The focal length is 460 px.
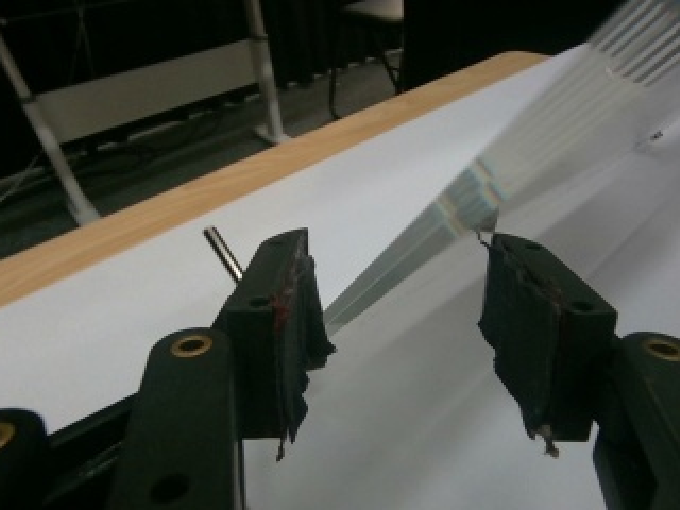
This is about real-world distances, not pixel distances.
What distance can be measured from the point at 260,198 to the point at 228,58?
62.46 inches

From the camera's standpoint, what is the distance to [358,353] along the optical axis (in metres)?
0.20

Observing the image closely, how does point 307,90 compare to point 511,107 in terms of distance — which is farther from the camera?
point 307,90

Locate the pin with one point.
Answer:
(224,253)

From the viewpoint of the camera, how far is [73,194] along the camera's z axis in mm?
1508

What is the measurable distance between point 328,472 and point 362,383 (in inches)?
1.55

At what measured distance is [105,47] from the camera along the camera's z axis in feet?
5.71

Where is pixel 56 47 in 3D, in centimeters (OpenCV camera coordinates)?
(-101.2, -74.1, 167.5)

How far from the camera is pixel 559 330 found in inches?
2.84

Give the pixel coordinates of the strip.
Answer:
(502, 181)

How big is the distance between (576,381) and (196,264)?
8.99 inches

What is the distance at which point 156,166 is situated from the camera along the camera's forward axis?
1866 mm

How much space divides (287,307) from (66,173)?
1661 mm

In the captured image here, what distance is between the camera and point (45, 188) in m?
1.78

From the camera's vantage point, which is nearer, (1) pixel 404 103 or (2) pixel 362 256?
(2) pixel 362 256

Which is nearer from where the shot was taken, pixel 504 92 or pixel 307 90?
pixel 504 92

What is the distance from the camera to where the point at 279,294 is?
0.263 feet

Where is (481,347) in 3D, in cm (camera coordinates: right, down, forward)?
(6.3, 4.1, 20.1)

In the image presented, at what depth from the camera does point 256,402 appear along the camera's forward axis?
0.256ft
